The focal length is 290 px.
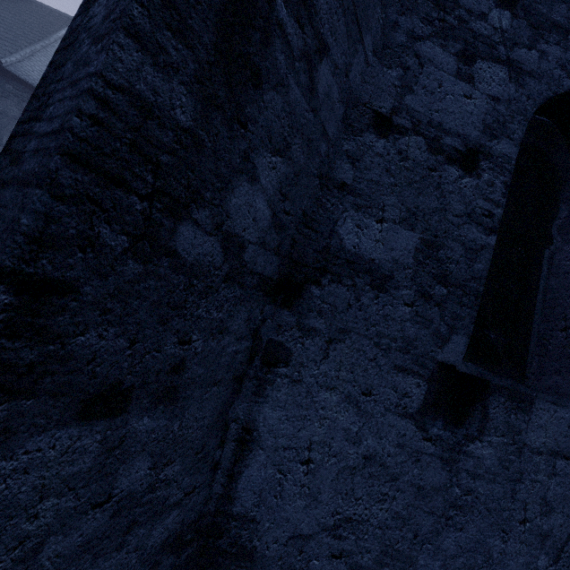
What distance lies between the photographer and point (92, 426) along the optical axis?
106cm

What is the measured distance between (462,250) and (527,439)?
1.56 meters

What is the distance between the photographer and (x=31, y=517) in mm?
955

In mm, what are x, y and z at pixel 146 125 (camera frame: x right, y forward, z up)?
(-470, 977, 540)

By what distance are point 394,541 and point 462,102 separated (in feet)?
11.0

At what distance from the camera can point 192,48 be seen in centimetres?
106

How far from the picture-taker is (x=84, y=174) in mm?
855

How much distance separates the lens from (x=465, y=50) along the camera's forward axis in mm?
2365

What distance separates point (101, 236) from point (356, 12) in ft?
7.14

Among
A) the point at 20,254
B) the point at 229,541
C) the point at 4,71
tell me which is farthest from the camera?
the point at 4,71

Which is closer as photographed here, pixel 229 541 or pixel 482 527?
pixel 229 541

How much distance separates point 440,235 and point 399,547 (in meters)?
2.27

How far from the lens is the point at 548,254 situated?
276 centimetres

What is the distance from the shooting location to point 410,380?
6.88 ft

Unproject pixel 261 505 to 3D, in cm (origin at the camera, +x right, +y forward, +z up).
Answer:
(-16, 188, -144)

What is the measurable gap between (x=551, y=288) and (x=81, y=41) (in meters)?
3.76

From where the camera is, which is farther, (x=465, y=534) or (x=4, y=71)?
(x=4, y=71)

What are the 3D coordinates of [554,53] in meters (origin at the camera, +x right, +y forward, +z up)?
(2.36, 2.51, 2.03)

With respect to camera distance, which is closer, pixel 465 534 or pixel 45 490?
pixel 45 490

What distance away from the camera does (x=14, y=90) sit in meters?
9.67

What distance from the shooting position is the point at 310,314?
6.60ft

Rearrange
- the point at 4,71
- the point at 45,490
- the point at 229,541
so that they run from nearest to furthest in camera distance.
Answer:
1. the point at 45,490
2. the point at 229,541
3. the point at 4,71

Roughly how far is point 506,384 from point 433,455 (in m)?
0.81
